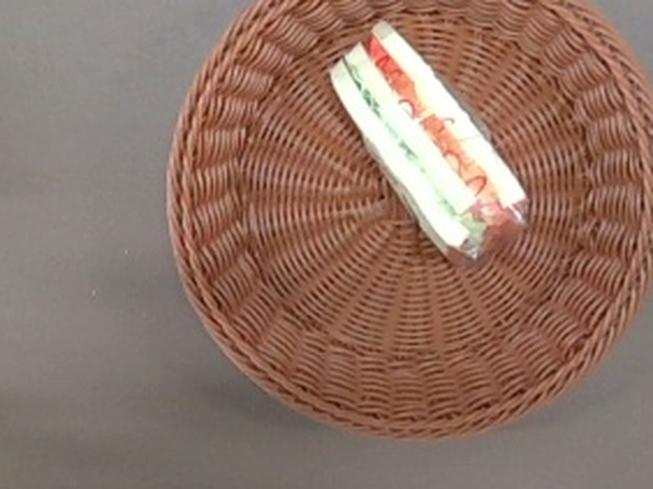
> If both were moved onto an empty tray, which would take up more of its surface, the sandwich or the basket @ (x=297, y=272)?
the basket
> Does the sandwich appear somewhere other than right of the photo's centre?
no
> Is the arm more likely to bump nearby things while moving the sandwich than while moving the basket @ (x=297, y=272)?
no
